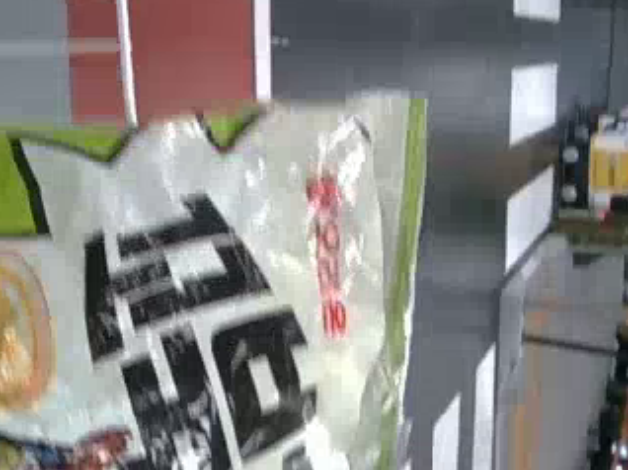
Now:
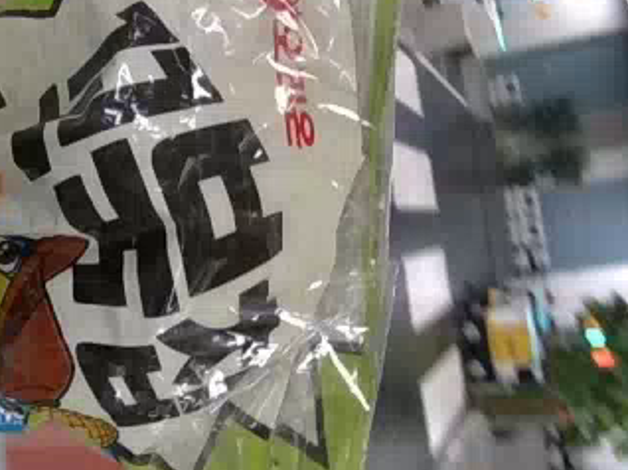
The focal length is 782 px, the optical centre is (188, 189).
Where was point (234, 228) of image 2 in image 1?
moved
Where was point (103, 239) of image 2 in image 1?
moved
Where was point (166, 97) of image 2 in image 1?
moved
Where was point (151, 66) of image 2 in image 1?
moved
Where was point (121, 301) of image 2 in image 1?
moved
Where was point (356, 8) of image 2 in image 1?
moved
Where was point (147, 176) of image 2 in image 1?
moved
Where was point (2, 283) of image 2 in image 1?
moved
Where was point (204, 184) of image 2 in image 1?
moved
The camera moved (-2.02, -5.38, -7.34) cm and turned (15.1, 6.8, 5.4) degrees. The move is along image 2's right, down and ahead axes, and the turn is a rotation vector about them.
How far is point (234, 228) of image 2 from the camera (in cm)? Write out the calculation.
Match in image 1: it moved, so can't triangulate
Depth by eye ≈ 16.9 cm
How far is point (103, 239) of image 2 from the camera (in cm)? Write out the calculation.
Match in image 1: it moved, so can't triangulate
Depth by eye ≈ 17.1 cm
